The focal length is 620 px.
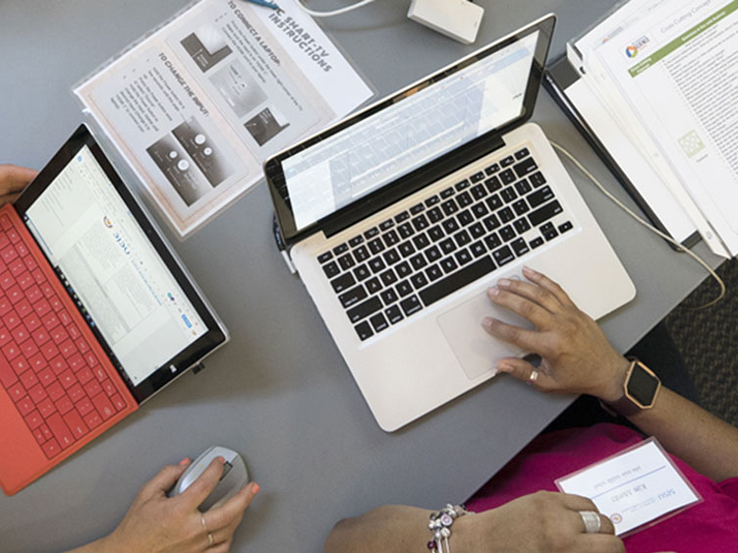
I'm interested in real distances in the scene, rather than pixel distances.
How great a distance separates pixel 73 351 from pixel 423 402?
48 cm

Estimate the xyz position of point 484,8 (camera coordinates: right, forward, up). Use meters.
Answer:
(0.18, 0.97, 0.42)

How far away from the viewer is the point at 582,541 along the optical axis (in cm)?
62

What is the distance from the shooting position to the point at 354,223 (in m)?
0.85

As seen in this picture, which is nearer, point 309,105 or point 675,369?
point 309,105

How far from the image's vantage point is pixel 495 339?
0.86 metres

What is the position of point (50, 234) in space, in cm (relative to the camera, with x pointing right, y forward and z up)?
(-43, 83, 6)

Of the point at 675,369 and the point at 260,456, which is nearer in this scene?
the point at 260,456

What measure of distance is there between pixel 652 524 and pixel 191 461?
2.06ft

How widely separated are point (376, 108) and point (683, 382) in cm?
82

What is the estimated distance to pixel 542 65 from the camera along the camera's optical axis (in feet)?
2.54

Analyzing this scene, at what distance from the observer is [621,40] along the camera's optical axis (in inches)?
35.6

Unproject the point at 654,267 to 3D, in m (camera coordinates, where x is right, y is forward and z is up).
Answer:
(0.42, 0.91, 0.01)

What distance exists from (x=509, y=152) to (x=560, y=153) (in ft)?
0.30

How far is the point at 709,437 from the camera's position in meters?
0.92

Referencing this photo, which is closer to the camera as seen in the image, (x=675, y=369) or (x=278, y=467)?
(x=278, y=467)

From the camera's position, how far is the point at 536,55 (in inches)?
29.3

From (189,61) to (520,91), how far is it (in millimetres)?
483

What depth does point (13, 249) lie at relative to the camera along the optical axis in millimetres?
852

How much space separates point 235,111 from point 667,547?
0.86 meters

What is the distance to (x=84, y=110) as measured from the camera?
2.97ft
